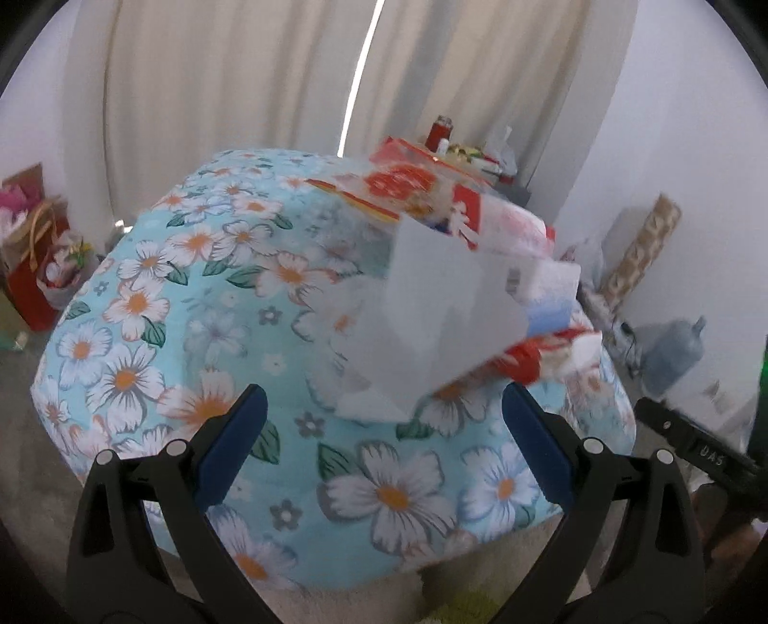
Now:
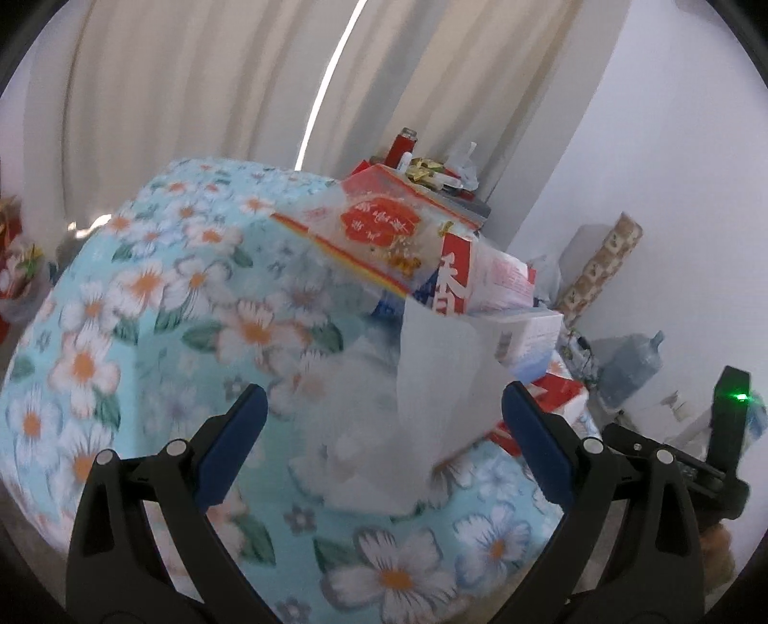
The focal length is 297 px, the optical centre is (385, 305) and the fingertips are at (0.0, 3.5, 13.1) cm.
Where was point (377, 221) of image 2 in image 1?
[397, 181]
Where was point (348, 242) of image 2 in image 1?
[371, 197]
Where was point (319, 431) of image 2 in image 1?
[338, 351]
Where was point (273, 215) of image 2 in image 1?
[308, 181]
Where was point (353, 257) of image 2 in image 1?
[373, 205]
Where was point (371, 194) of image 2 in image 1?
[394, 162]
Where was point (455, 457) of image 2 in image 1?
[466, 387]
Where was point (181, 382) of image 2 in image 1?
[222, 311]
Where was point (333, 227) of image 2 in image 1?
[358, 186]
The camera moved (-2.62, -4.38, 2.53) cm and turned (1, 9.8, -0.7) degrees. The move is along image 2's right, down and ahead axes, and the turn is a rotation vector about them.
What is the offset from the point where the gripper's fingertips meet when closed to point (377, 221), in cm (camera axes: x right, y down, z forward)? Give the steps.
In image 1: (397, 181)
Lens distortion: too large to triangulate
Estimated depth ~ 23.8 cm
Right of the camera ~ -0.6 cm
Down from the camera ~ -7.0 cm
Offset = (right, down, depth) - fingertips = (-0.6, -7.0, 23.8) - (0.0, 3.5, 13.1) = (-0.6, -10.5, 10.7) cm
Between the fingers? no
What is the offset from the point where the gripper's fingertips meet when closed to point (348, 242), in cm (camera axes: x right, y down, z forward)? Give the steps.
In image 1: (371, 197)
Lens distortion: too large to triangulate
Estimated depth ~ 21.7 cm
Right of the camera = (x - centre x) * depth / focal length = (348 - 385) * 21.7 / 297 = -2.7 cm
Down from the camera = (y - centre y) * depth / focal length = (242 - 305) * 21.7 / 297 = -4.6 cm
Offset = (right, down, depth) - fingertips = (-2.7, -4.6, 21.7) - (0.0, 3.5, 13.1) = (-2.7, -8.1, 8.6) cm
Between the fingers? no
